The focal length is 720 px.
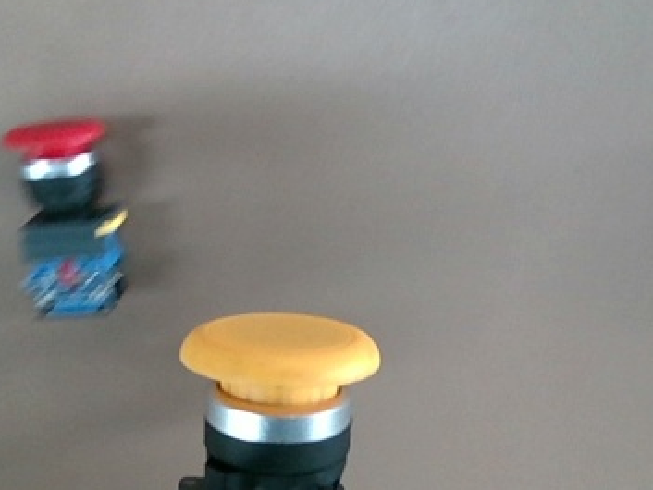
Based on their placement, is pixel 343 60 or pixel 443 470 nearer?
pixel 343 60

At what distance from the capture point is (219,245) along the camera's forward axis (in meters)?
0.324

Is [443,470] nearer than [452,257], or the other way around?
[452,257]

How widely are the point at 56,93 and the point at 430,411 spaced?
8.87 inches

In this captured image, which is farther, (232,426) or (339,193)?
(339,193)

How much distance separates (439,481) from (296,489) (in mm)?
237

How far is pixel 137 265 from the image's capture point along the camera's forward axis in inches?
12.80

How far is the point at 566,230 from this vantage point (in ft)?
1.078

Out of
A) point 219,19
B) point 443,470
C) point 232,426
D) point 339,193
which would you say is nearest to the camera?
point 232,426

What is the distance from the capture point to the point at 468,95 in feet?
1.020

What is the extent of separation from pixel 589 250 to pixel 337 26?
0.152m

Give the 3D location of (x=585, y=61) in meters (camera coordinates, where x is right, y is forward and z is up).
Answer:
(0.110, 0.309, 0.078)

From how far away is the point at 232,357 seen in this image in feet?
0.485

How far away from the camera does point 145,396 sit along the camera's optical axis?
1.120 ft

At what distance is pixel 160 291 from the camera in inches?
12.93

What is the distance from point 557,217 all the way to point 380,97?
9.8 cm

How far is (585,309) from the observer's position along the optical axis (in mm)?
339

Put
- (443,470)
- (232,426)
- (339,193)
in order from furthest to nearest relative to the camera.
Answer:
(443,470) → (339,193) → (232,426)

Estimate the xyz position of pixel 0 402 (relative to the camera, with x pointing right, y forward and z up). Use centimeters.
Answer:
(-15.7, 33.9, -7.6)

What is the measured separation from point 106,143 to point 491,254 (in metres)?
0.179

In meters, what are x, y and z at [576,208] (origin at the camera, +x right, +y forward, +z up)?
(0.113, 0.326, 0.017)

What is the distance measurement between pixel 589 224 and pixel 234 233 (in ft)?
0.530

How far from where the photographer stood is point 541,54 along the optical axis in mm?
308
